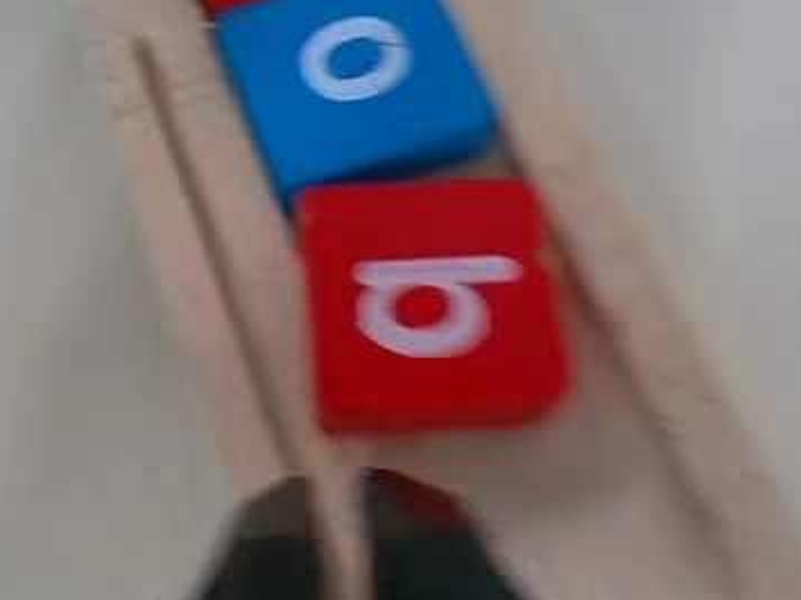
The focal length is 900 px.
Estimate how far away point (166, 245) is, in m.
0.126
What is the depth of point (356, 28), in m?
0.125
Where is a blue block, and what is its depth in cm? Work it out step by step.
Pixel: (354, 69)
Endpoints: (252, 119), (463, 42)
Apparent span = √((463 − 252)² + (119 − 42)²) = 225 px
Actual span ≈ 3.1 cm
Distance from the camera = focal length × actual span / apparent span = 900 × 3.1 / 225 = 12.4 cm
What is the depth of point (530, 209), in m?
0.112
